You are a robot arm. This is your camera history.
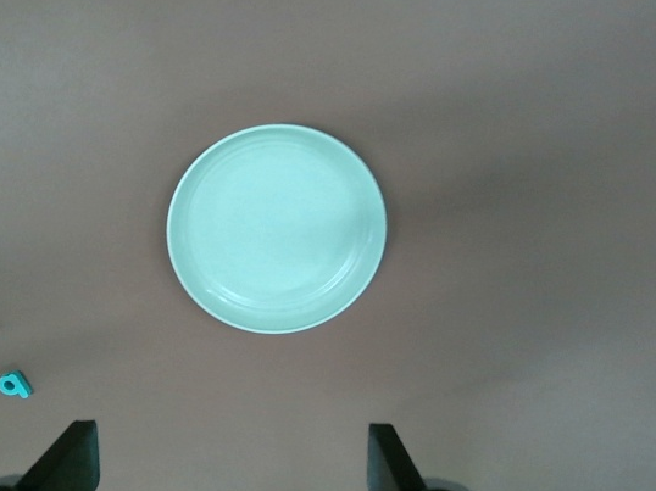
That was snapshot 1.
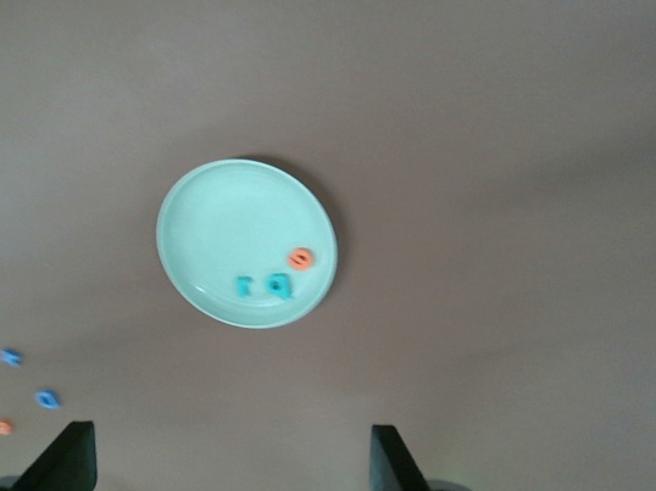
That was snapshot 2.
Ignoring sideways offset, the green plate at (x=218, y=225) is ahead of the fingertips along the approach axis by 15 in.
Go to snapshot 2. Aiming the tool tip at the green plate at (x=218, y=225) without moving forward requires 2 in to the left and 2 in up.
